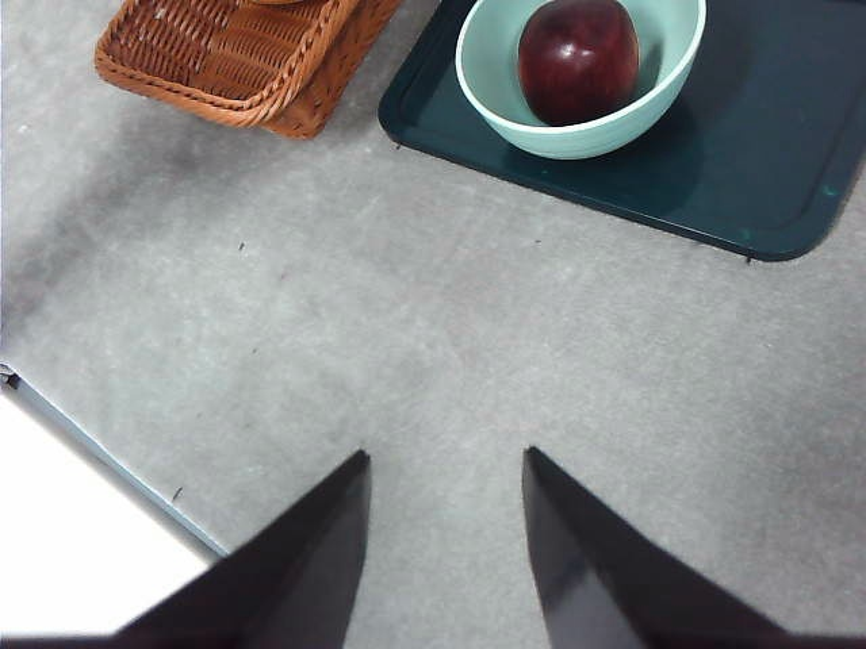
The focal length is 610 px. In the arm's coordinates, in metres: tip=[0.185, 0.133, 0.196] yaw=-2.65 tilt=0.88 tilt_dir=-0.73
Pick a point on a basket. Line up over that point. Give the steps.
Basket: at (232, 56)
Spot straight below the gripper: (590, 549)
Error right in the image ≈ -0.227 m
Error up in the image ≈ 0.351 m
Image right, in the arm's axes = (cos(yaw), sin(yaw)) = (cos(-2.65), sin(-2.65)) = (-0.882, -0.472)
Image up, in the arm's axes = (-sin(yaw), cos(yaw)) = (0.472, -0.882)
Move = error right · image right + error up · image up = -0.227 · (-0.882, -0.472) + 0.351 · (0.472, -0.882) = (0.366, -0.202) m
Target = tip + move = (0.185, 0.133) + (0.366, -0.202) = (0.551, -0.069) m
Length of the move = √(0.366² + (-0.202)²) = 0.418 m
Lined up to begin with (within 0.02 m)? 0.418 ≥ 0.02, so no
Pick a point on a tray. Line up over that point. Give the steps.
Tray: at (758, 162)
Spot straight below the gripper: (590, 549)
Error right in the image ≈ 0.100 m
Error up in the image ≈ 0.177 m
Image right, in the arm's axes = (cos(yaw), sin(yaw)) = (cos(-2.65), sin(-2.65)) = (-0.882, -0.472)
Image up, in the arm's axes = (-sin(yaw), cos(yaw)) = (0.472, -0.882)
Move = error right · image right + error up · image up = 0.100 · (-0.882, -0.472) + 0.177 · (0.472, -0.882) = (-0.005, -0.203) m
Target = tip + move = (0.185, 0.133) + (-0.005, -0.203) = (0.180, -0.070) m
Length of the move = √((-0.005)² + (-0.203)²) = 0.203 m
Lined up to begin with (within 0.02 m)? 0.203 ≥ 0.02, so no
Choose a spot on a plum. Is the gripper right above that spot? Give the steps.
Plum: at (578, 57)
Spot straight below the gripper: (590, 549)
Error right in the image ≈ 0.026 m
Error up in the image ≈ 0.213 m
Image right, in the arm's axes = (cos(yaw), sin(yaw)) = (cos(-2.65), sin(-2.65)) = (-0.882, -0.472)
Image up, in the arm's axes = (-sin(yaw), cos(yaw)) = (0.472, -0.882)
Move = error right · image right + error up · image up = 0.026 · (-0.882, -0.472) + 0.213 · (0.472, -0.882) = (0.078, -0.200) m
Target = tip + move = (0.185, 0.133) + (0.078, -0.200) = (0.263, -0.067) m
Length of the move = √(0.078² + (-0.200)²) = 0.215 m
Lined up (within 0.02 m)? 0.215 ≥ 0.02, so no
